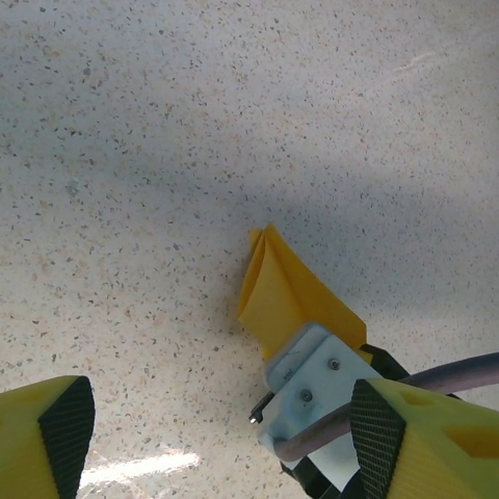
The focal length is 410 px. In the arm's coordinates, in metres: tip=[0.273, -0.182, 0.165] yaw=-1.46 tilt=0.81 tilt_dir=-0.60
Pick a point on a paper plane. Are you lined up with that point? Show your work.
Paper plane: pixel (284, 291)
Going straight down, the gripper lands at: (61, 336)
Gap right in the picture: about 0.140 m
Gap up in the picture: about 0.026 m
Picture right, in the arm's axes = (cos(yaw), sin(yaw)) = (cos(-1.46), sin(-1.46)) = (0.111, -0.994)
Picture up, in the arm's axes = (-sin(yaw), cos(yaw)) = (0.994, 0.111)
Move = gap right * picture right + gap up * picture up = 0.140 * (0.111, -0.994) + 0.026 * (0.994, 0.111) = (0.041, -0.136) m
Goal = tip + move = (0.273, -0.182) + (0.041, -0.136) = (0.314, -0.318) m
Distance to move = sqrt(0.041^2 + (-0.136)^2) = 0.142 m
Lined up (within 0.02 m)? 0.142 >= 0.02, so no
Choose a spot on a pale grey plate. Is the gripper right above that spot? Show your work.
Pale grey plate: pixel (312, 376)
Going straight down, the gripper lands at: (61, 336)
Gap right in the picture: about 0.093 m
Gap up in the picture: about -0.015 m
Picture right, in the arm's axes = (cos(yaw), sin(yaw)) = (cos(-1.46), sin(-1.46)) = (0.111, -0.994)
Picture up, in the arm's axes = (-sin(yaw), cos(yaw)) = (0.994, 0.111)
Move = gap right * picture right + gap up * picture up = 0.093 * (0.111, -0.994) + (-0.015) * (0.994, 0.111) = (-0.005, -0.094) m
Goal = tip + move = (0.273, -0.182) + (-0.005, -0.094) = (0.268, -0.276) m
Distance to move = sqrt((-0.005)^2 + (-0.094)^2) = 0.094 m
Lined up (within 0.02 m)? 0.094 >= 0.02, so no
